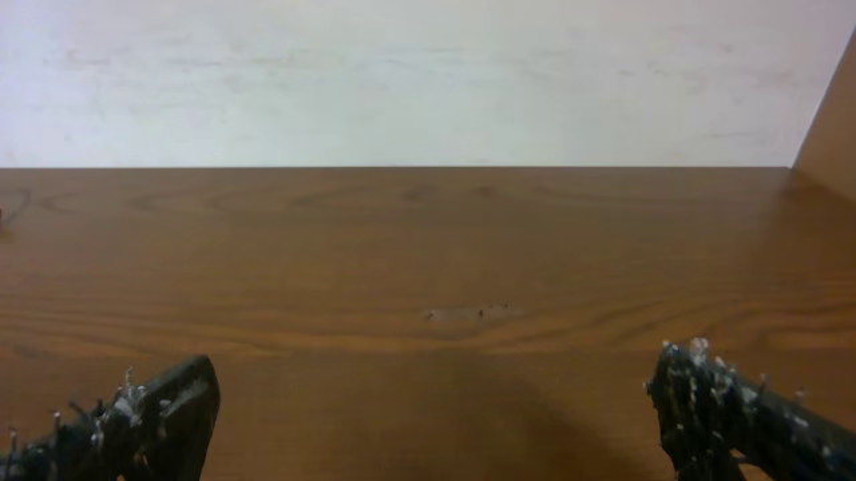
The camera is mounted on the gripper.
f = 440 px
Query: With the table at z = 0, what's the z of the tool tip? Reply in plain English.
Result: The tips are 0.164m up.
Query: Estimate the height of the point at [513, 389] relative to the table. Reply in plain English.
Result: It's 0.000m up.
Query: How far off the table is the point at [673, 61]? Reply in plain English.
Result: Its height is 0.143m.
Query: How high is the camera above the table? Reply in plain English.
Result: The camera is at 0.245m.
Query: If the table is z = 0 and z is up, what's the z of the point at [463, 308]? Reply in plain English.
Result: Its height is 0.000m.
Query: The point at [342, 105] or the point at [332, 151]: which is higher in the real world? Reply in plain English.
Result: The point at [342, 105] is higher.
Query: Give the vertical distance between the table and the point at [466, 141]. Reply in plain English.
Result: Its height is 0.037m.
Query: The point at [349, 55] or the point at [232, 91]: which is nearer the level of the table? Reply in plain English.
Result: It's the point at [232, 91].
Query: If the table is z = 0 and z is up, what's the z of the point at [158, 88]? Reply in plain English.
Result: It's 0.108m up.
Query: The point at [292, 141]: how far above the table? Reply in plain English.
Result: Its height is 0.037m.
